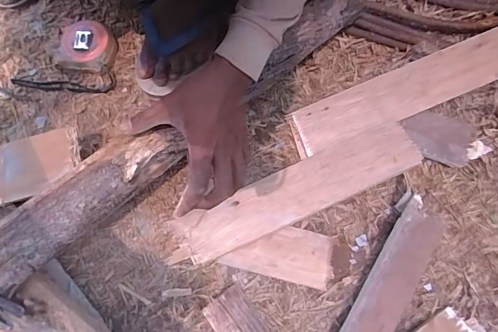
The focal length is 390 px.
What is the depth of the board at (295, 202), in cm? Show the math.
Opposite edges: (168, 260), (413, 145)
Physical span ~ 37.8 cm
Apparent span = sqrt((413 - 168)**2 + (260 - 145)**2) = 271 px
Distance = focal length * physical span / apparent span = 390 * 37.8 / 271 = 54.4 cm
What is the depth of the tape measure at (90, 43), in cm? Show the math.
Opposite edges: (57, 49), (117, 49)
Physical span ~ 9.2 cm
Apparent span = 117 - 57 = 60 px
Distance = focal length * physical span / apparent span = 390 * 9.2 / 60 = 59.8 cm
